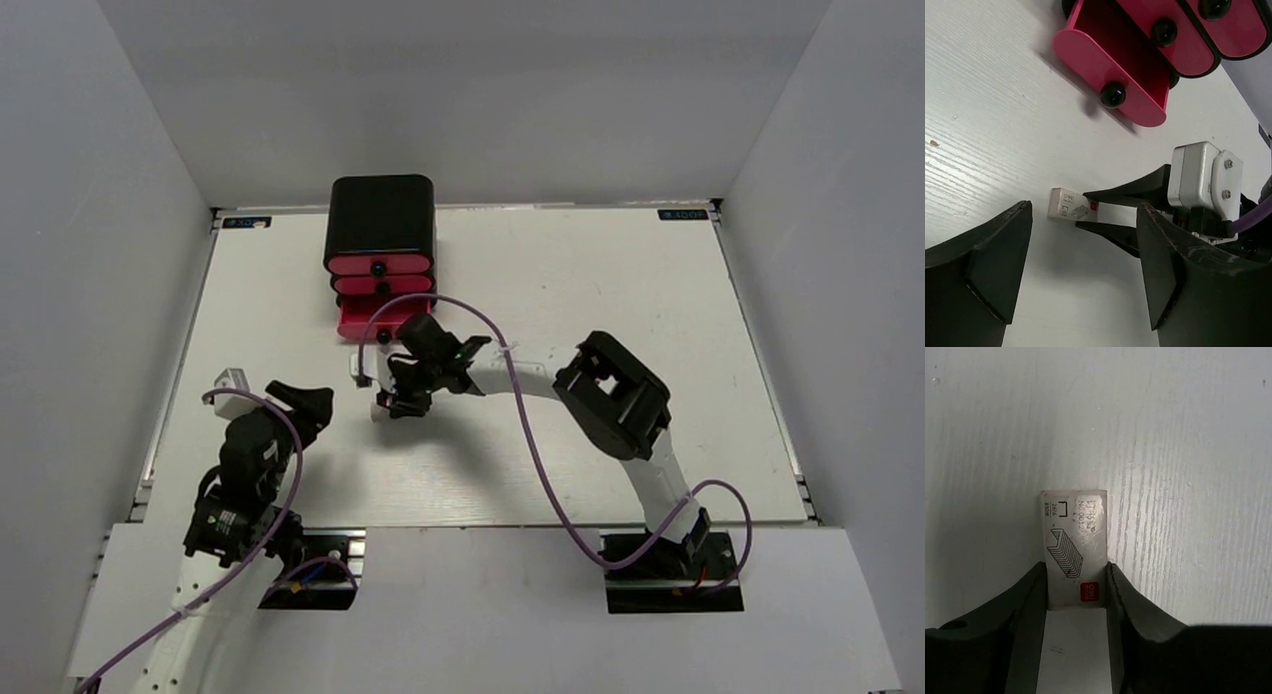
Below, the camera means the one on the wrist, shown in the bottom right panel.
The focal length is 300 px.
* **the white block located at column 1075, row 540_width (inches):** 1.1
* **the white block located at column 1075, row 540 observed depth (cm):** 13.6
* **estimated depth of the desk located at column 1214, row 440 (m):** 0.153
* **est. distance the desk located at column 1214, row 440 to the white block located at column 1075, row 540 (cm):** 8.8
